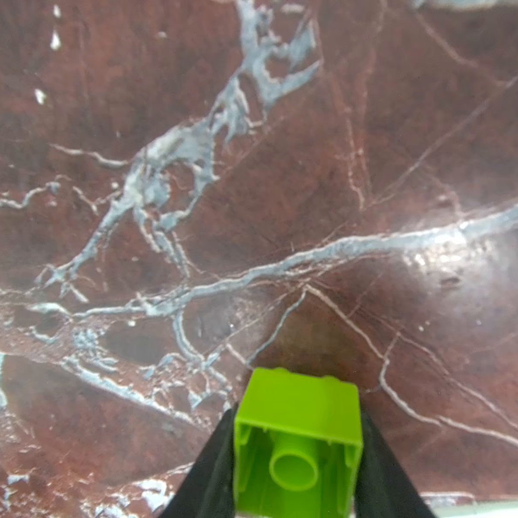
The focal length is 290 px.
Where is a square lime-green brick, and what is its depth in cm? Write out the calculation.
Pixel: (298, 414)
Edges: (234, 442), (362, 444)
Size in the image = sqrt((362 - 234)**2 + (444 - 442)**2) = 128 px
Physical size ~ 3.3 cm
Distance = focal length * physical size / size in the image = 290 * 3.3 / 128 = 7.5 cm
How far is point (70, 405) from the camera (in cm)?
12.0
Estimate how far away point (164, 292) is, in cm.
9.6
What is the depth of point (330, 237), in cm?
8.1
